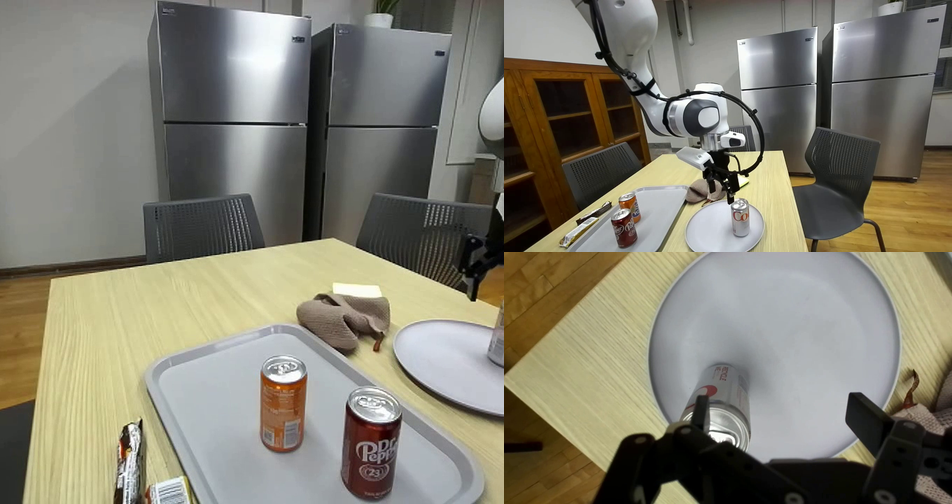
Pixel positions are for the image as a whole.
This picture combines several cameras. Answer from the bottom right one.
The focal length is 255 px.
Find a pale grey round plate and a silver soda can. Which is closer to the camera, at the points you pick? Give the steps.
Pale grey round plate: pixel (801, 339), depth ≈ 27.3 cm
Silver soda can: pixel (727, 392), depth ≈ 20.8 cm
Comparison: 20.8 < 27.3
Answer: silver soda can
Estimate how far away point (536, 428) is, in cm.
112.7
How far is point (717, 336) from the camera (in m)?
0.271
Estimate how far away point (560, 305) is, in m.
0.963
